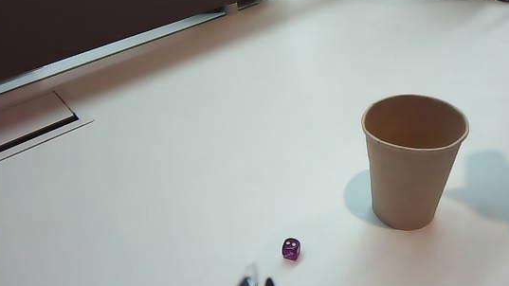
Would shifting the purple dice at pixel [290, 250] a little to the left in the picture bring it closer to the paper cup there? no
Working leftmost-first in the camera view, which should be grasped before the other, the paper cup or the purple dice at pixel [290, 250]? the purple dice
